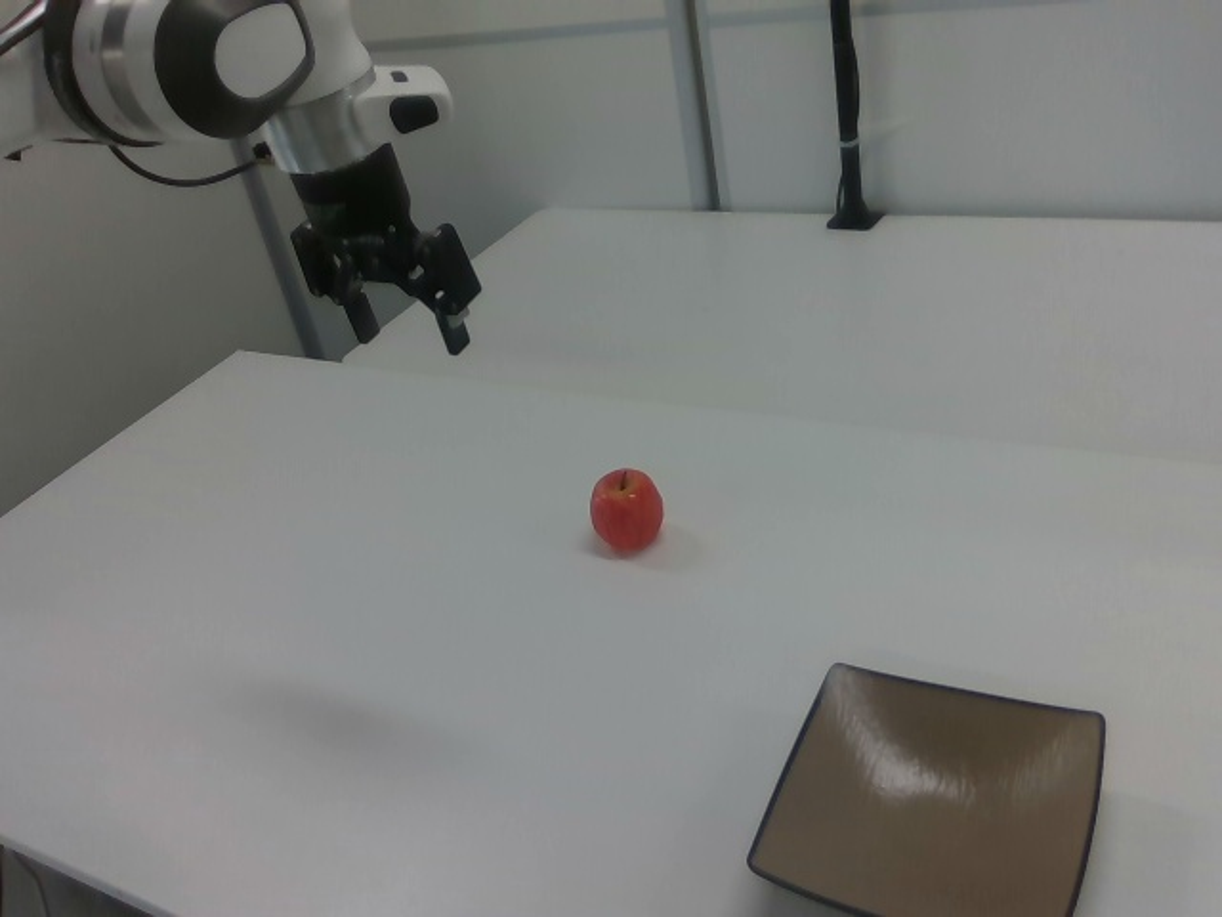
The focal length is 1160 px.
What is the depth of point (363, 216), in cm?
81.9
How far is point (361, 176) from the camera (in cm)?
80.5
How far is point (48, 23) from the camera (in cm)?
69.8
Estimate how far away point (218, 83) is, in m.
0.670
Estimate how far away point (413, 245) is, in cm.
84.7
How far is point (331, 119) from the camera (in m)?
0.770
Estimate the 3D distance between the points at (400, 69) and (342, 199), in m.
0.103
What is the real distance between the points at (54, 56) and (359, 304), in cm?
29.4
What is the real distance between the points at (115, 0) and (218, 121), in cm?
9.0
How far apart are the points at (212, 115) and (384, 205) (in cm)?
16.3
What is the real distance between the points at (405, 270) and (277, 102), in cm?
17.8
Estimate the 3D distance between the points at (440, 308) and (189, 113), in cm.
24.2
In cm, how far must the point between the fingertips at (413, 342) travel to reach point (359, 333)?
4.6
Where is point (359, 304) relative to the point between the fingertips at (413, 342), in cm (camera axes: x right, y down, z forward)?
-4.3, -3.1, 0.3
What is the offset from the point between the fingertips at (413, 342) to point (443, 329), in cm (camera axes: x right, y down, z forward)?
3.1, -0.6, -4.4
